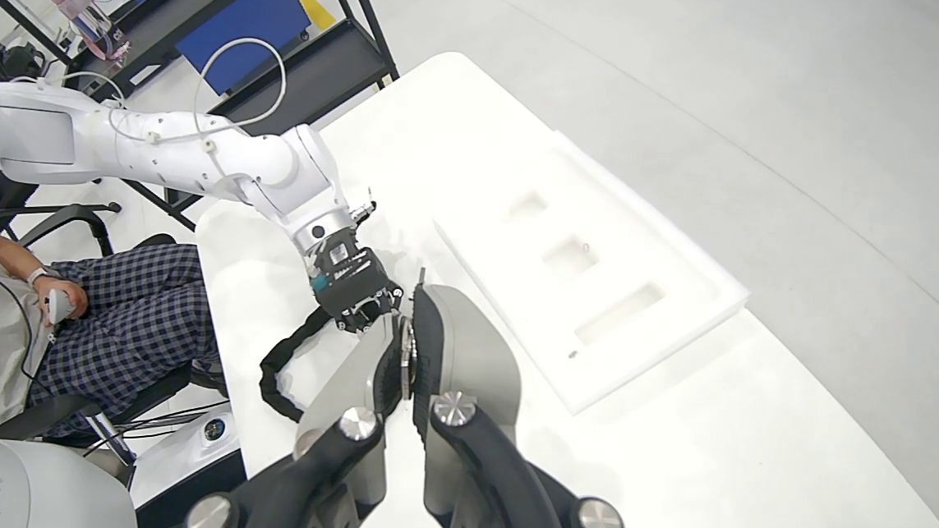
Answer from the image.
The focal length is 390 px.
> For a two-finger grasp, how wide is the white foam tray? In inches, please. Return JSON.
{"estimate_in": 8.2}
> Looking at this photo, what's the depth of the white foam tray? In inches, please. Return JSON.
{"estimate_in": 16.7}
